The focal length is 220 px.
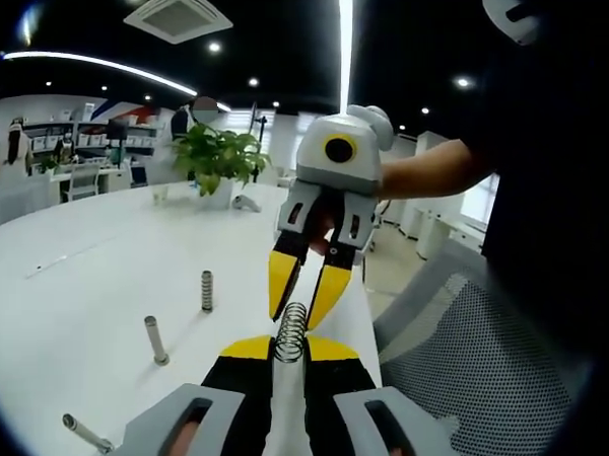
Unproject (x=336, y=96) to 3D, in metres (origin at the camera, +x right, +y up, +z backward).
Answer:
(0.705, 2.788, -3.912)

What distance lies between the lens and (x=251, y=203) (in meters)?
0.85

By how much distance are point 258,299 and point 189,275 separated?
12.9cm

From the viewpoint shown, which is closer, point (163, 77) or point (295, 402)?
point (295, 402)

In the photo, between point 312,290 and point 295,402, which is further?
point 312,290

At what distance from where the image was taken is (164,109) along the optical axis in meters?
3.96

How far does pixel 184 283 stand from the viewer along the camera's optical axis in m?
0.29

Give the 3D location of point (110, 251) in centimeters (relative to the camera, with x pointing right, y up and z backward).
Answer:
(-39.8, -4.4, -30.5)

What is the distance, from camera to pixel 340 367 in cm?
7.2

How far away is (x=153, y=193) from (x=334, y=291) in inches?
30.67

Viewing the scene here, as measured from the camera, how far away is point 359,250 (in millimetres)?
162

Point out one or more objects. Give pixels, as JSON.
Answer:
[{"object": "spring", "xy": [291, 330]}]

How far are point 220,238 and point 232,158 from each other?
35.0cm

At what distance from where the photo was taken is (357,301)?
343 mm

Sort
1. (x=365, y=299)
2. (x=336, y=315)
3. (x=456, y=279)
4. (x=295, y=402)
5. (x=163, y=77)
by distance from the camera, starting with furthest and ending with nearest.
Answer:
(x=163, y=77) → (x=365, y=299) → (x=336, y=315) → (x=456, y=279) → (x=295, y=402)

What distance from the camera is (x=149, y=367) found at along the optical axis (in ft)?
0.44

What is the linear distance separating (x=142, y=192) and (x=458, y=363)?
131.8 cm

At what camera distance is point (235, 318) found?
0.815 ft
